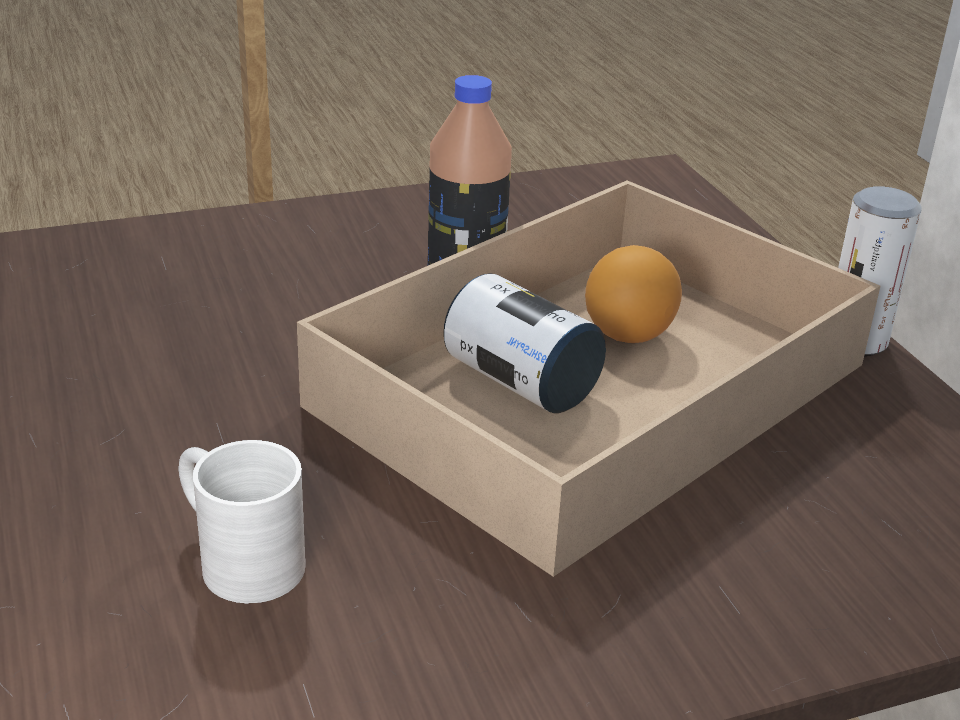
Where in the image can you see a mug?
[247, 533]

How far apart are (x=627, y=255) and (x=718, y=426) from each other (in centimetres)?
18.5

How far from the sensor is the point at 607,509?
0.854m

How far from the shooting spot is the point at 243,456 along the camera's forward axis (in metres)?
0.822

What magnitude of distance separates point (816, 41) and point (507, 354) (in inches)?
154.56

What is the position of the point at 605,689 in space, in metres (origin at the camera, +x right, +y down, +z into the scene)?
(0.073, 0.192, 0.758)

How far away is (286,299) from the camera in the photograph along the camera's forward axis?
3.692ft

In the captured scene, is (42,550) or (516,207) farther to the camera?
(516,207)

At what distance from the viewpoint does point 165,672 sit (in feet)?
2.479

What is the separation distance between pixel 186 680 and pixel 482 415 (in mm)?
322

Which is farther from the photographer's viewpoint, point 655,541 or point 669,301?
point 669,301

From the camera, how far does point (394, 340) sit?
1029 mm

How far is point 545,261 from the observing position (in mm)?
1133

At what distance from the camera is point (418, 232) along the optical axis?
124.2 centimetres

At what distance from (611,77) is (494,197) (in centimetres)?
319.7

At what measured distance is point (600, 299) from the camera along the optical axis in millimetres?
1042

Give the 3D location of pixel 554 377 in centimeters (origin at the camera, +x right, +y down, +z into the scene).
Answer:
(5.5, 1.3, 95.4)

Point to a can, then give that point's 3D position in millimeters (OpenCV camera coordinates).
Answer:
[881, 251], at (317, -86, 1026)

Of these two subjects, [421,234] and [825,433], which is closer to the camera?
[825,433]
